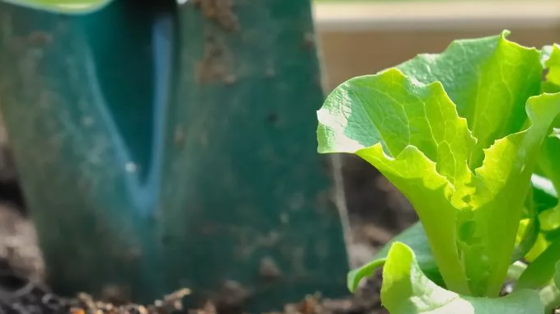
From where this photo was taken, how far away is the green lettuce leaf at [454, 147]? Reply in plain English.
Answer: Around 368 mm.
